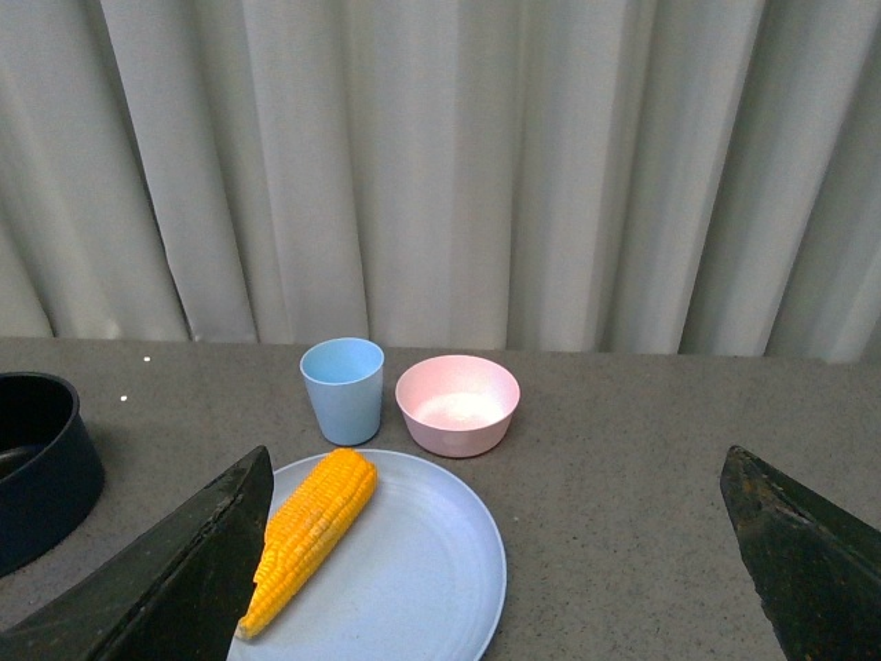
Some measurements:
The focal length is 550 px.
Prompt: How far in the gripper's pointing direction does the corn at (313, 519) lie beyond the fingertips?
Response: Roughly 19 centimeters.

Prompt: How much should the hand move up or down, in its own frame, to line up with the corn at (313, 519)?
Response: Move the gripper 24 centimeters down.

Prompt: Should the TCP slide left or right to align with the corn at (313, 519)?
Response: Pretty sure it's left.

